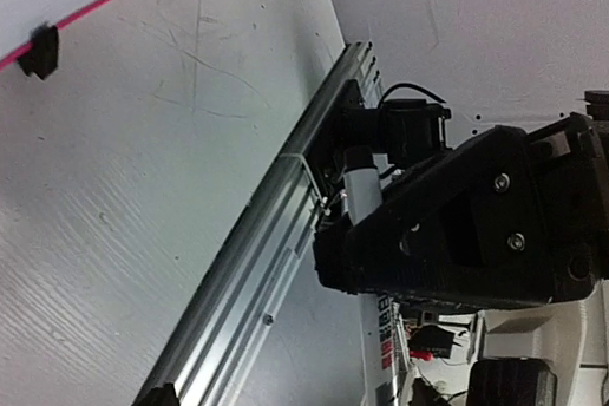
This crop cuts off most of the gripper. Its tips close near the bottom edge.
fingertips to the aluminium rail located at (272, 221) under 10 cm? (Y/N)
N
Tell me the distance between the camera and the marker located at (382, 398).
approx. 10.6 cm
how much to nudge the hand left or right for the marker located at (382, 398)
2.5 cm right
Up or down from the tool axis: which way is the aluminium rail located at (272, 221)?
down
